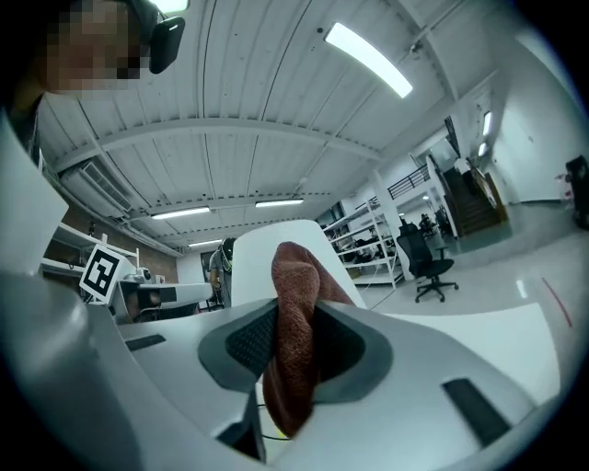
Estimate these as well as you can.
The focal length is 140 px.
Q: how far away is the spot at pixel (317, 116) from the camera in this shot
A: 5.2 ft
Q: From this vantage point, how far off is the spot at pixel (401, 142)?
A: 6.8 ft
Q: Depth comparison between the spot at pixel (392, 220) and the spot at pixel (398, 122): which is farther?
A: the spot at pixel (392, 220)
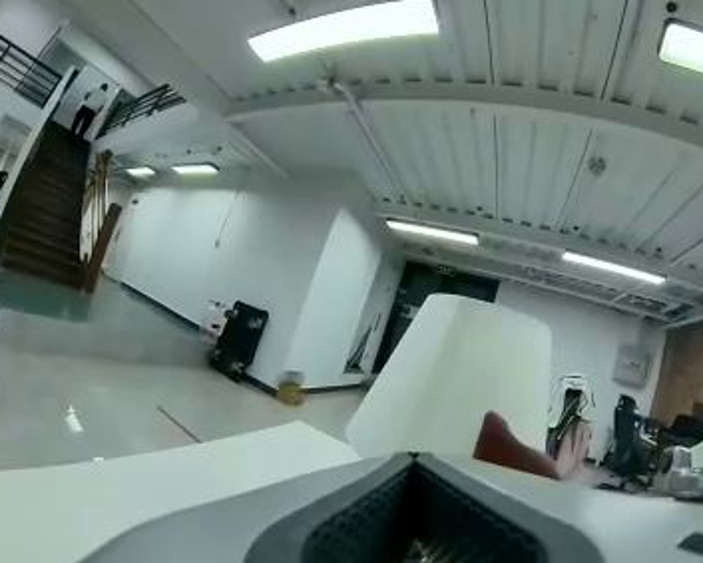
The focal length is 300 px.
Q: how far away is the spot at pixel (532, 176) from the camera in this shot
A: 7.7 ft
Q: From this vantage point, how far off is the spot at pixel (251, 347)?
A: 10.9 ft
Q: Depth comparison between the spot at pixel (512, 148) and the spot at pixel (279, 174): which is farther?
A: the spot at pixel (279, 174)
